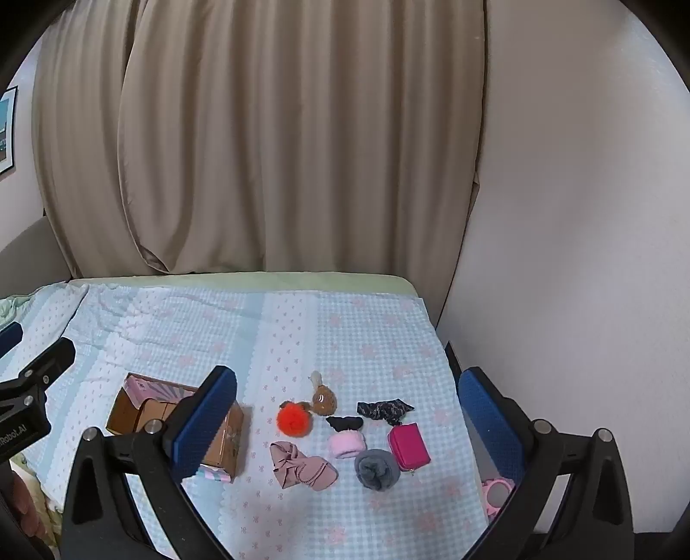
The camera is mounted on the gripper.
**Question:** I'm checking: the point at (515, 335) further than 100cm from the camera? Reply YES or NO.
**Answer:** NO.

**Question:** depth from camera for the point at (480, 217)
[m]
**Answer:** Approximately 0.809m.

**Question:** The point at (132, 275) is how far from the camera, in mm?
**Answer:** It's 954mm away.

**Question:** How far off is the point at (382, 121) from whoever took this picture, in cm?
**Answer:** Somewhere near 69.0cm.

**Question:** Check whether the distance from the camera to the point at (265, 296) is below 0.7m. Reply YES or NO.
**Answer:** NO.

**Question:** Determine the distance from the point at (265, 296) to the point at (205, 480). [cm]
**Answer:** Around 63.7cm, point to point.

